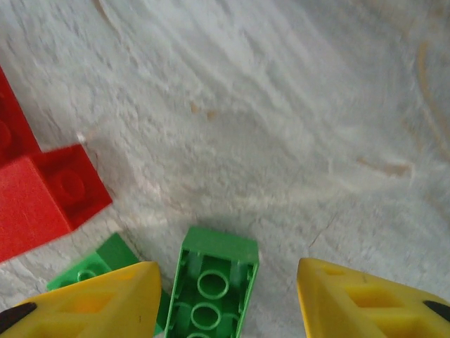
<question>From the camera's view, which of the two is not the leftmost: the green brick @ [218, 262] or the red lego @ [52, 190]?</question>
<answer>the green brick</answer>
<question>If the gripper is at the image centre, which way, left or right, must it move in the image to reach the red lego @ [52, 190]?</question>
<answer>left</answer>
